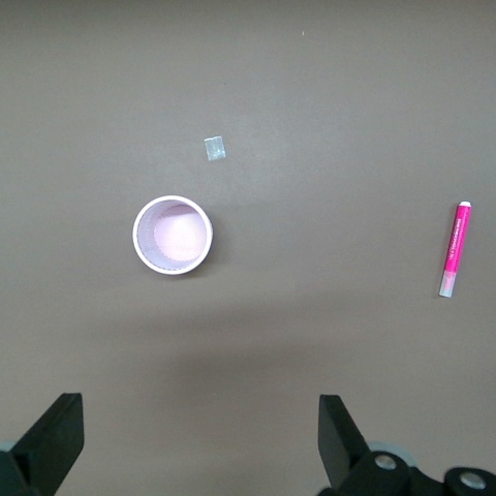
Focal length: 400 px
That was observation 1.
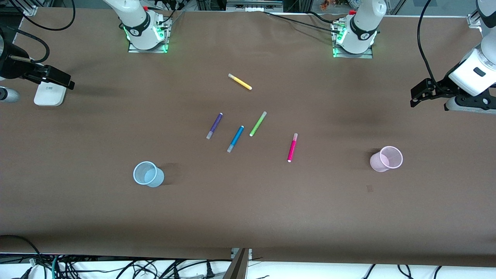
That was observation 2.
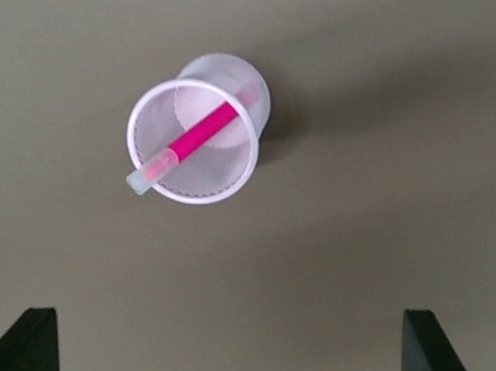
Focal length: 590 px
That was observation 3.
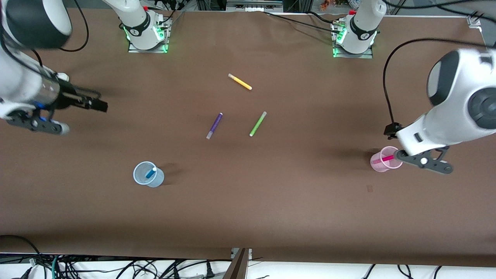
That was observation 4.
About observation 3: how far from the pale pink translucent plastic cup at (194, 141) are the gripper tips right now roughly 24.3cm
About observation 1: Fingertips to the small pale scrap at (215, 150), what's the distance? roughly 41.5cm
